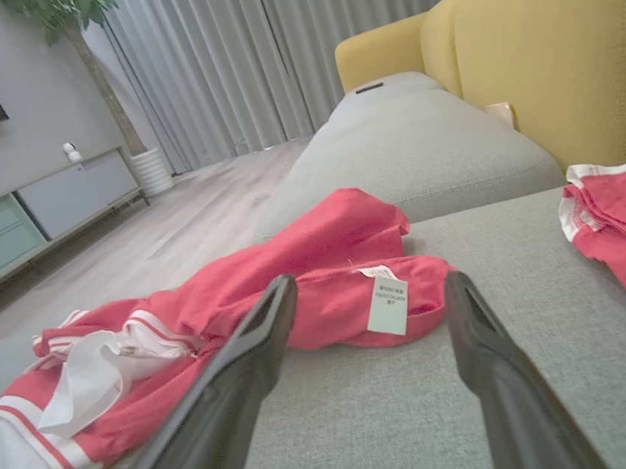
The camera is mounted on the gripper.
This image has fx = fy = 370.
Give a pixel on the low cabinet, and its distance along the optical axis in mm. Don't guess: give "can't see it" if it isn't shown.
(2, 227), 2064mm
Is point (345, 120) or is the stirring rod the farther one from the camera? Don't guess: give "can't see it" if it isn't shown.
can't see it
